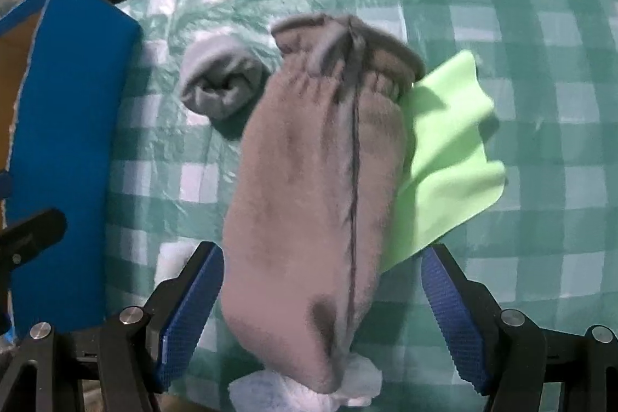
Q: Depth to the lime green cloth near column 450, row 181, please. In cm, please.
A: 18.9 centimeters from the camera.
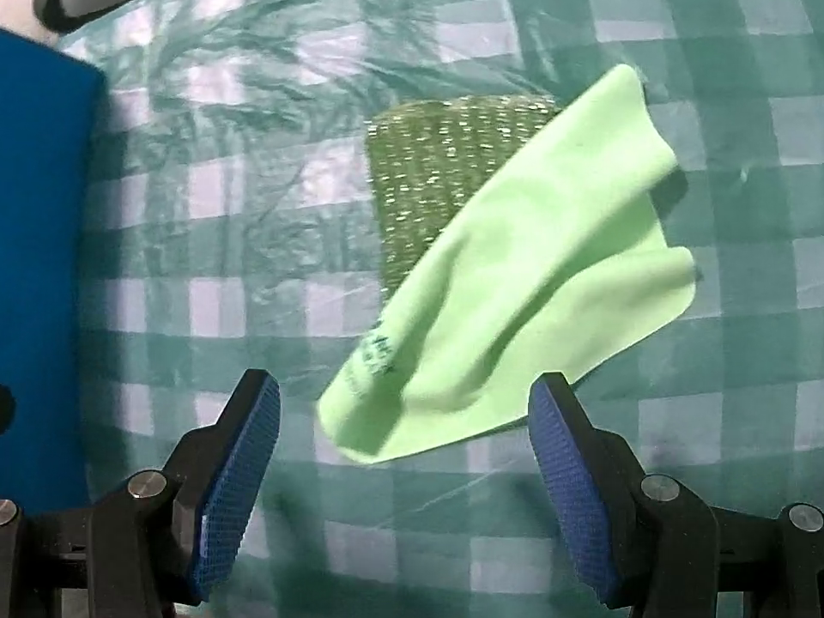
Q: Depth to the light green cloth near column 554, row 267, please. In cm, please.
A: 18.1 centimeters from the camera.
